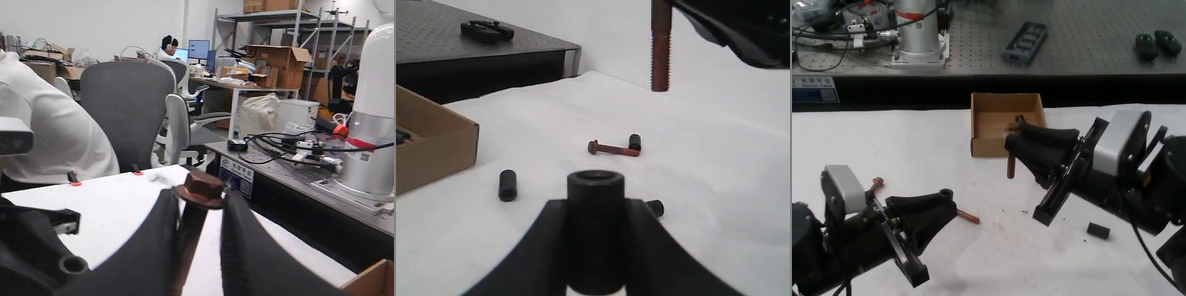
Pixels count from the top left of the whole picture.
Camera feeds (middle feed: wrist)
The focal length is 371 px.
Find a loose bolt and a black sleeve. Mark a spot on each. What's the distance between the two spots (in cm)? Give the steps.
Loose bolt: at (612, 148), depth ≈ 51.6 cm
Black sleeve: at (594, 230), depth ≈ 10.5 cm
Offset in the image plane ≈ 3.0 cm
Depth offset = 51.6 − 10.5 = 41.1 cm
Total distance = √(offset in the image plane² + depth offset²) = √(3.0² + 41.1²) = 41.2 cm
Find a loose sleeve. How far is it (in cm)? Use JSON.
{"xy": [635, 142], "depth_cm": 53.5}
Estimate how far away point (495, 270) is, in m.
0.08
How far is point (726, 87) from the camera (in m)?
0.78
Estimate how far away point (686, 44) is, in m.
0.80
